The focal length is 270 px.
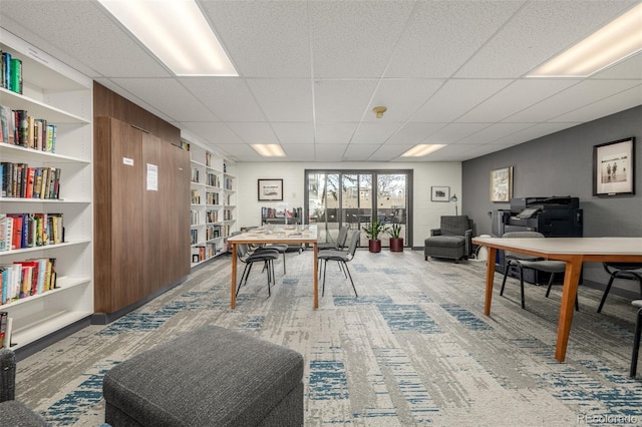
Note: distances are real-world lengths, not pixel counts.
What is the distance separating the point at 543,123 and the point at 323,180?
4.94 meters

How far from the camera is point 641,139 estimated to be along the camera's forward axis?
3.44 meters

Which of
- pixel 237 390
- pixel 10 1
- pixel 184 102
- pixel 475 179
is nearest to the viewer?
pixel 237 390

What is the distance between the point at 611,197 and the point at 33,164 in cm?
691

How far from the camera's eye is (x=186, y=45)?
2.26 meters

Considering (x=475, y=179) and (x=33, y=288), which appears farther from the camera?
(x=475, y=179)

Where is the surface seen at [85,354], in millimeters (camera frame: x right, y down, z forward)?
(-1884, 1129, 2191)

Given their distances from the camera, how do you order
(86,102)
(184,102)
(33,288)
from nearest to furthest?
(33,288), (86,102), (184,102)

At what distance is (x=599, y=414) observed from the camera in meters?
1.53

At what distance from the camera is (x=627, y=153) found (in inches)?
141

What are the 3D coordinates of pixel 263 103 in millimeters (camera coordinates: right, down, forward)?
(-716, -1363, 3395)

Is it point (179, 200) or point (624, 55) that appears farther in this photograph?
point (179, 200)

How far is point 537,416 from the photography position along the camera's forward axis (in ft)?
4.98

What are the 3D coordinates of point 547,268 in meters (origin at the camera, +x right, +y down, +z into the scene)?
(2.50, 0.60, 3.02)

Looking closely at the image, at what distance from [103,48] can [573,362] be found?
442cm

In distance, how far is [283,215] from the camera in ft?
24.8

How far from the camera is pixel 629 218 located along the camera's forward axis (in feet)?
11.8

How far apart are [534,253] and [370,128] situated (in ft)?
9.80

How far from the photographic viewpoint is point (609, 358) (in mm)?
2084

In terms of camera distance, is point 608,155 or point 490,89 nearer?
point 490,89

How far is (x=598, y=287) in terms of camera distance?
12.9 ft

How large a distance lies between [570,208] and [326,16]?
15.2 ft

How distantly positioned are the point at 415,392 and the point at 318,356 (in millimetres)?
740
